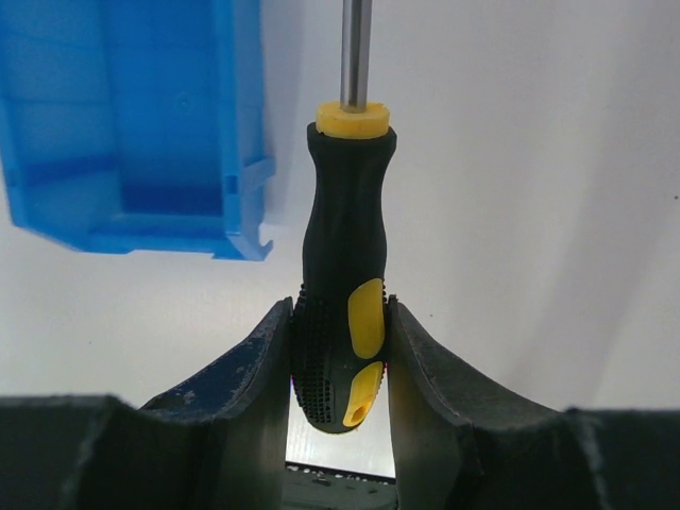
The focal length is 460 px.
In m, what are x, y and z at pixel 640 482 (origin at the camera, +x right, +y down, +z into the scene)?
(0.020, 0.016, 0.031)

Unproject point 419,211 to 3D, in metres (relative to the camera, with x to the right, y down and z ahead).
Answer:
(0.066, -0.036, 0.383)

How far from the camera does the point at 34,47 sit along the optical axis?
0.292 metres

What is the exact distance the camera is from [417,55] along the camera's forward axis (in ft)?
1.136

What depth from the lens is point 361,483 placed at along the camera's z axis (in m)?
0.469

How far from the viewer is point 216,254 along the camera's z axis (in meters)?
0.350

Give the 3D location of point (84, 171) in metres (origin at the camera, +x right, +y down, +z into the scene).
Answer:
(-0.193, -0.063, 0.346)

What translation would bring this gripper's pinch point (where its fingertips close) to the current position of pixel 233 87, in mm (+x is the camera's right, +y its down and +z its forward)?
(-61, -111, 109)

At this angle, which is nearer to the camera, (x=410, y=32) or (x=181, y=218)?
(x=410, y=32)

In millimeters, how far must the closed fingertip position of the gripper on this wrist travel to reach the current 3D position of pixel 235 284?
284

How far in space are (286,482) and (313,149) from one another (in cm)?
7.4

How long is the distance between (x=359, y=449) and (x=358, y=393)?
14.33 inches

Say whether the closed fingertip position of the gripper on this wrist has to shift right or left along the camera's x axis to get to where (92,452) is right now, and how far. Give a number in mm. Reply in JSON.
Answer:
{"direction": "left", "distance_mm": 18}

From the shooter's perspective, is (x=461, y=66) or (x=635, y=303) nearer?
(x=461, y=66)

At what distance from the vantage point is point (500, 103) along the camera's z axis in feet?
1.154

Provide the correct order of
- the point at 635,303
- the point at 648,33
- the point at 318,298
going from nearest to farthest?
the point at 318,298 < the point at 648,33 < the point at 635,303

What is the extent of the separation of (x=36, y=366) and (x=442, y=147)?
1.460 feet

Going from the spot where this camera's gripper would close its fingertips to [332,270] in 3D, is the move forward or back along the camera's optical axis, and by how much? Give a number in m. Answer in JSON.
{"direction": "back", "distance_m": 0.034}

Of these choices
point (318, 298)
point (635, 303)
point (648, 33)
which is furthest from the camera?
point (635, 303)

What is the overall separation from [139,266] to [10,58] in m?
0.193

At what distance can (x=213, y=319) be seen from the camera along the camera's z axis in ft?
1.409

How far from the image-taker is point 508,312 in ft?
1.328

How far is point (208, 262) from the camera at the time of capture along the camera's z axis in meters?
0.412

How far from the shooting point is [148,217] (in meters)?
0.391

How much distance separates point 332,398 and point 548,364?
0.350 metres

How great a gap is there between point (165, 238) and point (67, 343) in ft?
0.639
